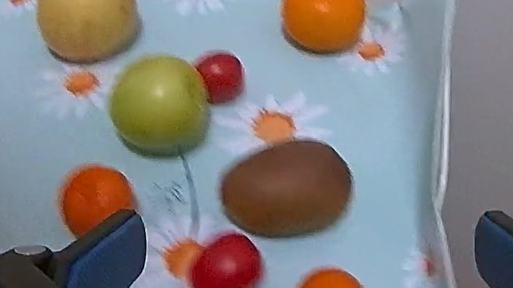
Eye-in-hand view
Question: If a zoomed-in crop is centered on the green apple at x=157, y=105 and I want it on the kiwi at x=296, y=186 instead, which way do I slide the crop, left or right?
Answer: right

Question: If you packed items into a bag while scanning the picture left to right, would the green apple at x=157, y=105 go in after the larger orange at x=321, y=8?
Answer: no

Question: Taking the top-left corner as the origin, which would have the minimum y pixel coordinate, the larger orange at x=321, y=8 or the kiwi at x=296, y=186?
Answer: the larger orange

